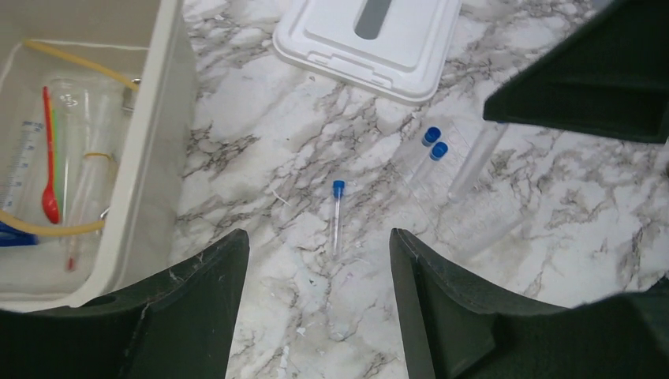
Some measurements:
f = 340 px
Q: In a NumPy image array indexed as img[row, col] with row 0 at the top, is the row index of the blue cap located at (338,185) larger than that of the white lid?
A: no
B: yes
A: B
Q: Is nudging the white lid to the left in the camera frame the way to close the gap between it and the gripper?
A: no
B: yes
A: B
